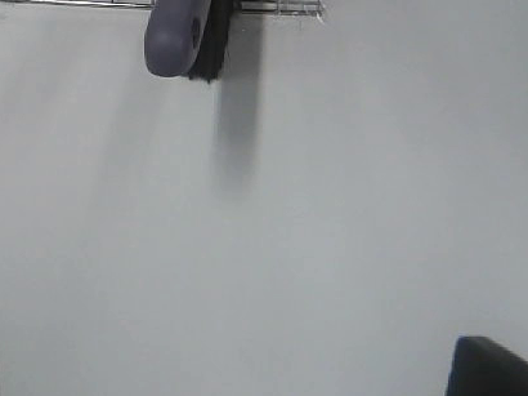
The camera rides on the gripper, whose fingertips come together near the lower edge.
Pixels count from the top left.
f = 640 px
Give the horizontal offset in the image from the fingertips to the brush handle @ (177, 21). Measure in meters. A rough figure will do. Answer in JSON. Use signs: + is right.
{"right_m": -0.02}
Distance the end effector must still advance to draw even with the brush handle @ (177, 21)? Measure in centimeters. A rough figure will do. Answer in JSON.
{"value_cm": 25}
